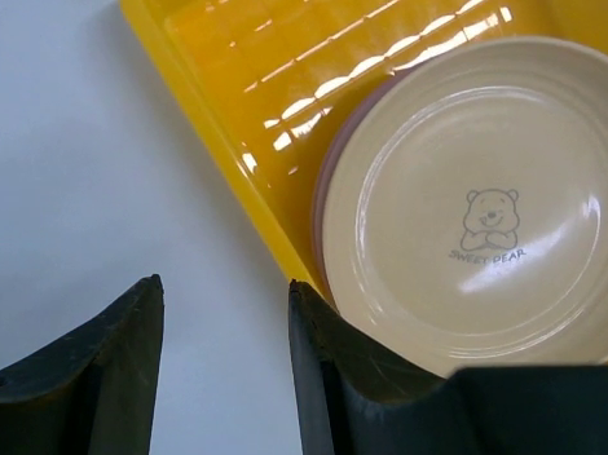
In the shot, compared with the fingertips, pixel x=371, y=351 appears lower.
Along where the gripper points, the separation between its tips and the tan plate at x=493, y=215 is 10 cm.
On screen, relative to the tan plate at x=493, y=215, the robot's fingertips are lower.
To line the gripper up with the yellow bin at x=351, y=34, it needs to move 7 cm right.
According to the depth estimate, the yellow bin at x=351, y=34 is 31 cm from the camera.
